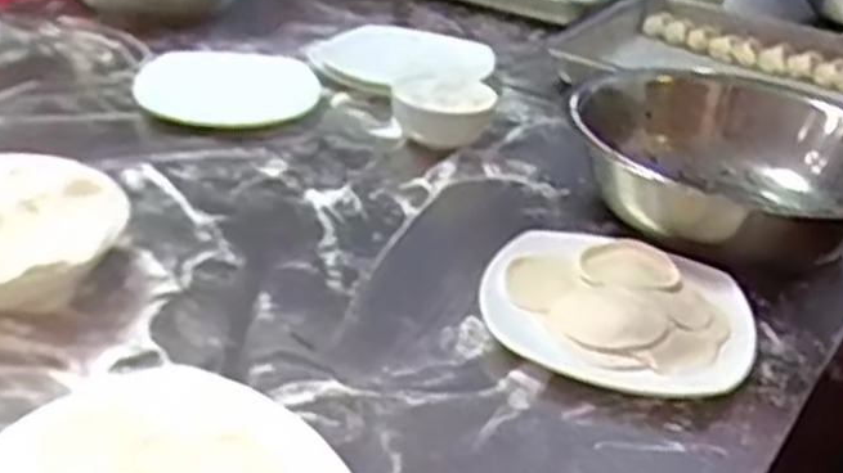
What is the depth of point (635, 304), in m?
0.680
